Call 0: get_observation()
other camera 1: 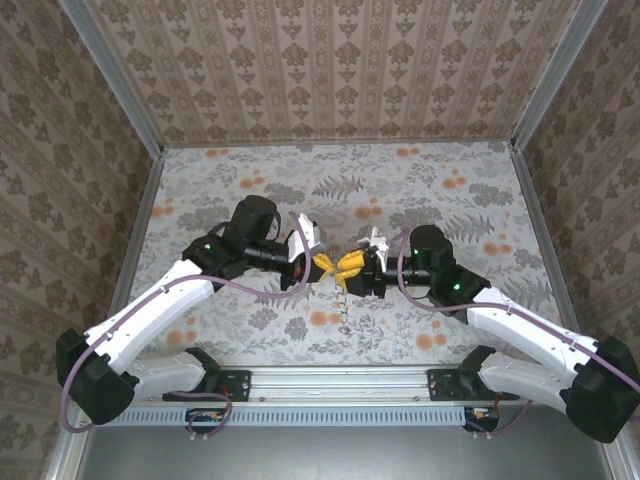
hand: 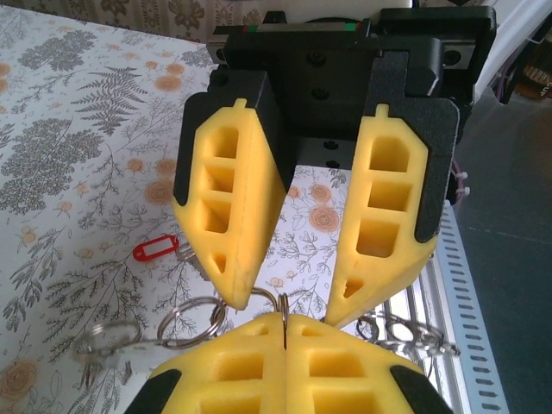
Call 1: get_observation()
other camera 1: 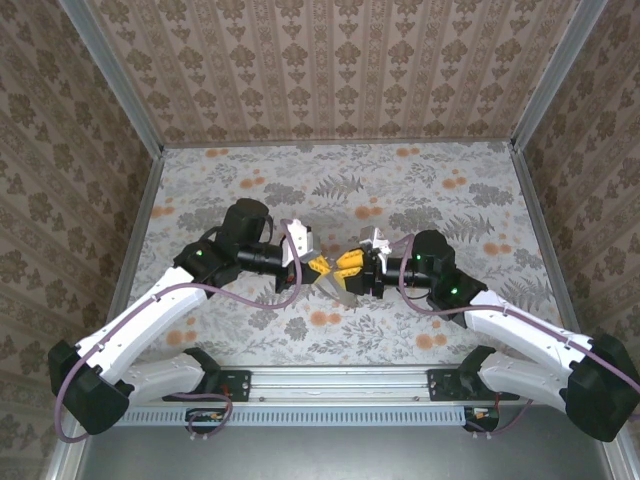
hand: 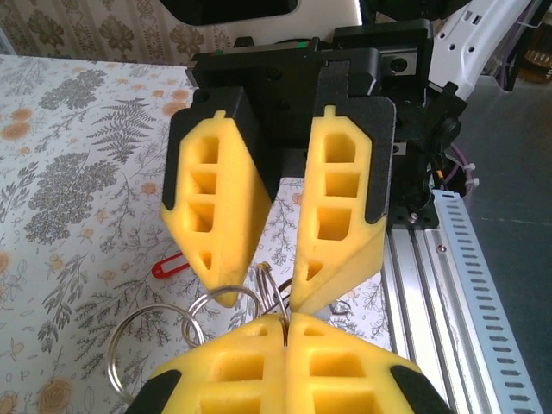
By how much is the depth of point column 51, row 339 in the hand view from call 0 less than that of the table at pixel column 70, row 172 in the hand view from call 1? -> 16.4 centimetres
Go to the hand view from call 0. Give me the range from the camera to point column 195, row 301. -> 33.8 centimetres
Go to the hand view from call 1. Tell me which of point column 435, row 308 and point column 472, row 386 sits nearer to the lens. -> point column 472, row 386
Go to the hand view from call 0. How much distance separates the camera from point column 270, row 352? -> 7.0 centimetres
